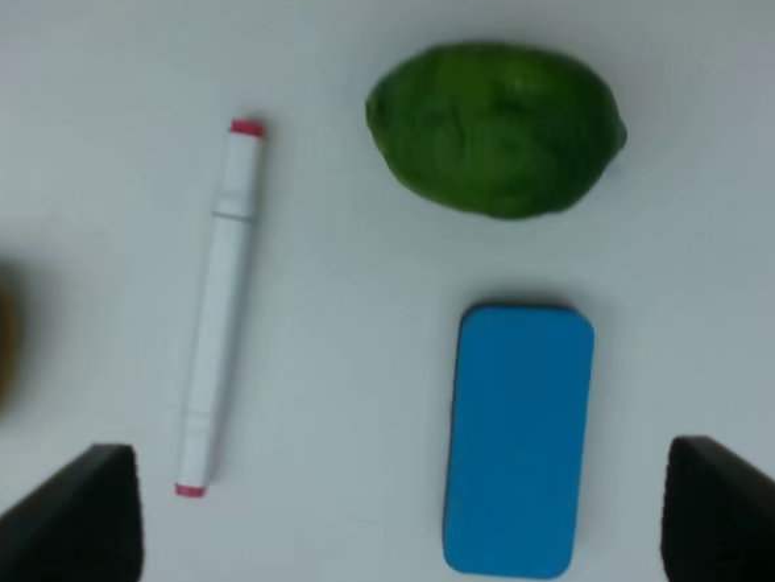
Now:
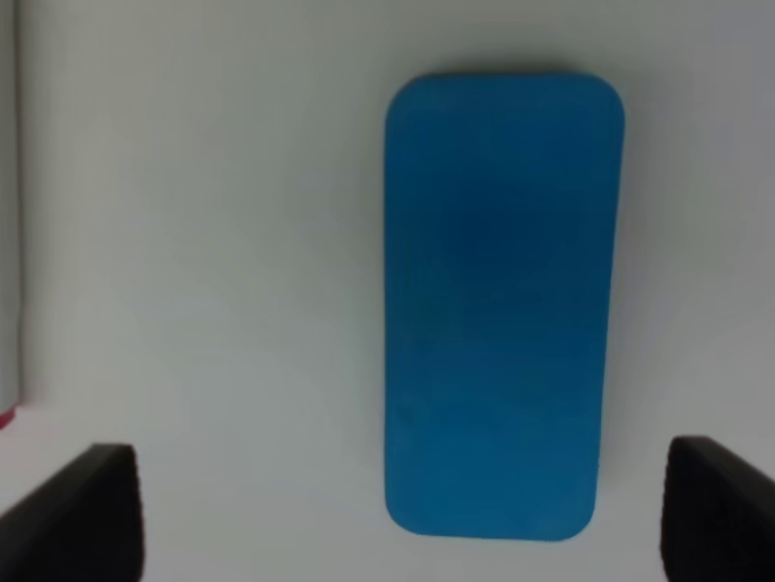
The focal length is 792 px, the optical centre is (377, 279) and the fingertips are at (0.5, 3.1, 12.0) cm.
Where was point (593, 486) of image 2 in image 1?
[572, 542]
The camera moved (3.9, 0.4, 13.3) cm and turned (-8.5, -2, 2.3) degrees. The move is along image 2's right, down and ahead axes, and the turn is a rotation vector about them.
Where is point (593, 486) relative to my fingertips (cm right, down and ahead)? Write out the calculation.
In image 1: (572, 542)
Lens distortion: small
Corrected for the turn = (572, 542) rotated by (8.5, 2, -2.3) degrees = (602, 410)
Disparity in y = 410 - 486 = -76 px
Pixels from centre = 410 - 279 = 131 px
Depth = (focal length × move down - pixels from centre × move ahead) / disparity = (792 × 0.4 - 131 × 13.3) / (-76) = (316.8 - 1742.3) / (-76) = -1425.5 / (-76) = 18.8 cm
Right of the camera = (x - centre x) × depth / focal length = (593 - 377) × 18.8 / 792 = 5.1 cm
Down from the camera = (y - centre y) × depth / focal length = (486 - 279) × 18.8 / 792 = 4.9 cm
From the fingertips = (right, down, depth) - fingertips = (5.1, 4.9, 18.8) - (0.5, 3.1, 12.0) = (4.6, 1.8, 6.8) cm
Between the fingers? no
